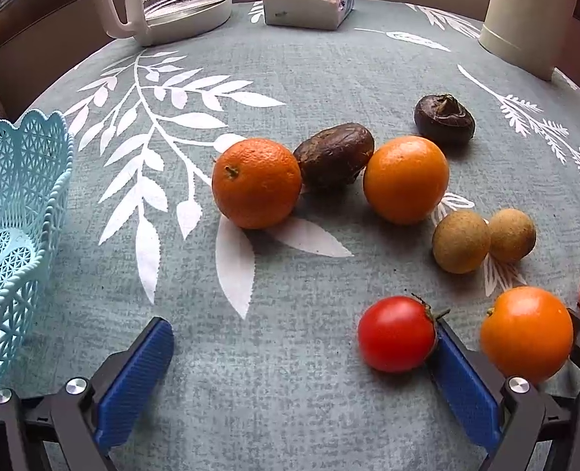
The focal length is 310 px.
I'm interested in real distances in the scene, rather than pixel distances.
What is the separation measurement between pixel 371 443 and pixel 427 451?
0.021 m

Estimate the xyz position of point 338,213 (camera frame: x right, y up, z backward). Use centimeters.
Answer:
(2.3, 1.0, -14.4)

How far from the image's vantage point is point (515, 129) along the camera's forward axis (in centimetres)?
18.4

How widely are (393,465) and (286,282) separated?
8.3 centimetres

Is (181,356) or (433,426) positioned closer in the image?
(433,426)

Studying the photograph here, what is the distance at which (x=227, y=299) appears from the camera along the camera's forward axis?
0.120 metres

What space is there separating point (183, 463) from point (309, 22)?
0.399 m

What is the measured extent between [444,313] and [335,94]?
0.543 feet

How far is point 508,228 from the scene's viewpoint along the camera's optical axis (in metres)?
0.112

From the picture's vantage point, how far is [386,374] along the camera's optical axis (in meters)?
0.098

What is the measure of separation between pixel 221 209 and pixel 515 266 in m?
0.144

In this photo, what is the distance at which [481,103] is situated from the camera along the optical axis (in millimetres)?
201

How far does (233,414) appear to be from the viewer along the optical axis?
3.62 inches

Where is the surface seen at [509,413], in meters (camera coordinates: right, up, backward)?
(0.058, -0.047, -0.055)

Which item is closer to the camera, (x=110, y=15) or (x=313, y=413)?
(x=313, y=413)

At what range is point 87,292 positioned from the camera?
0.122 meters

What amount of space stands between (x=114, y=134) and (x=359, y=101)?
7.08 inches

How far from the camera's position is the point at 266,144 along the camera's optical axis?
0.416ft

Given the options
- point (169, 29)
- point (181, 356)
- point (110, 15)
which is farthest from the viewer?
point (169, 29)

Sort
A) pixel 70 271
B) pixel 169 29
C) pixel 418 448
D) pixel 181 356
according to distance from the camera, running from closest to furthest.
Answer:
1. pixel 418 448
2. pixel 181 356
3. pixel 70 271
4. pixel 169 29

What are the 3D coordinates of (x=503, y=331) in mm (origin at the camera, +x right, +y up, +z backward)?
(75, -34, -84)

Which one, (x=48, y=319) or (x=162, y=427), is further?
(x=48, y=319)

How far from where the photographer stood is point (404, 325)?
90mm
